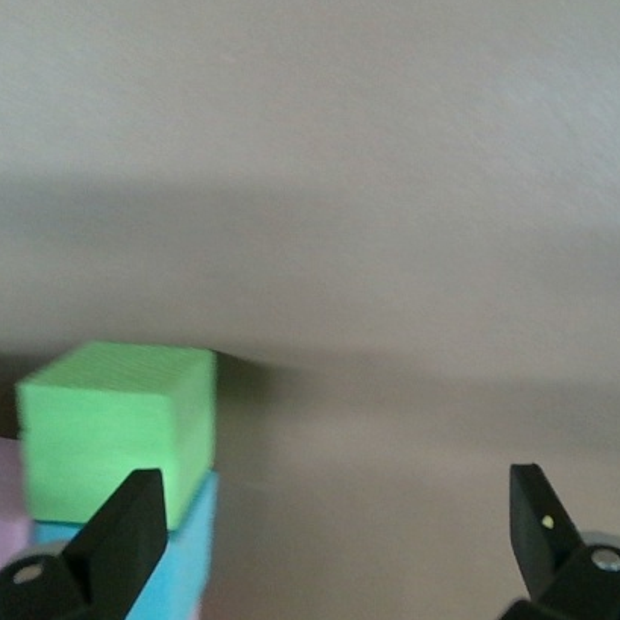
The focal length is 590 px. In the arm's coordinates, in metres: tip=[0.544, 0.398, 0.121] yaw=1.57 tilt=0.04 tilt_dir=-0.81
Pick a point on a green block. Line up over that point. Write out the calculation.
Green block: pixel (118, 425)
Where the gripper would land: (361, 346)
Gap right in the image ≈ -0.091 m
Gap up in the image ≈ -0.012 m
Image right, in the arm's axes = (cos(yaw), sin(yaw)) = (cos(1.57), sin(1.57)) = (0.001, 1.000)
Image up, in the arm's axes = (-sin(yaw), cos(yaw)) = (-1.000, 0.001)
Move = gap right × image right + gap up × image up = -0.091 × (0.001, 1.000) + (-0.012) × (-1.000, 0.001) = (0.012, -0.091) m
Goal = tip + move = (0.544, 0.398) + (0.012, -0.091) = (0.556, 0.307) m
Length of the move = √(0.012² + (-0.091)²) = 0.092 m
Already lined up (within 0.02 m)? 0.092 ≥ 0.02, so no
